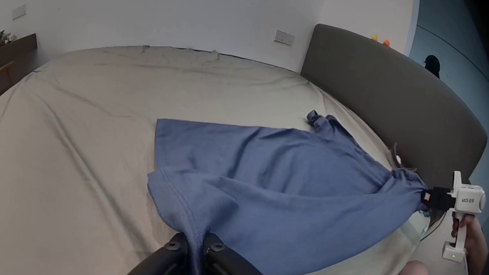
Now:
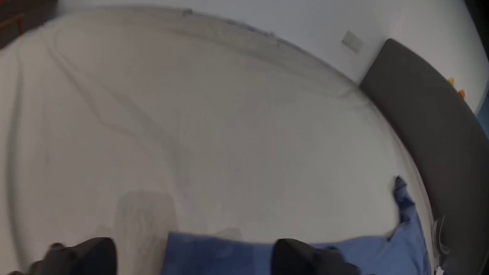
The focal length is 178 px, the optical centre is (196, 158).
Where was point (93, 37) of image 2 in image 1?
[87, 75]
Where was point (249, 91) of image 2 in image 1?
[187, 91]
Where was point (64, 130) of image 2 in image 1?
[96, 117]
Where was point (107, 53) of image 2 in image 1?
[103, 84]
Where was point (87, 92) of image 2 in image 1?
[101, 103]
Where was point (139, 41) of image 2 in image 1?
[119, 75]
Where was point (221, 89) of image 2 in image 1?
[170, 93]
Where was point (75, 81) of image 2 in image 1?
[90, 99]
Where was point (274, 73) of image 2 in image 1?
[206, 79]
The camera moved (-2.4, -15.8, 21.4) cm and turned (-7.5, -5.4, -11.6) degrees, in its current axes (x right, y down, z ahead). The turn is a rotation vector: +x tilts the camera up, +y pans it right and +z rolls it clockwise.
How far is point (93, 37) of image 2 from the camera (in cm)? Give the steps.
In image 1: (87, 75)
Lens distortion: too large to triangulate
Depth by eye ≈ 35.6 cm
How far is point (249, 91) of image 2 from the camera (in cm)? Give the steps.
In image 1: (187, 91)
Lens distortion: too large to triangulate
Depth by eye ≈ 29.2 cm
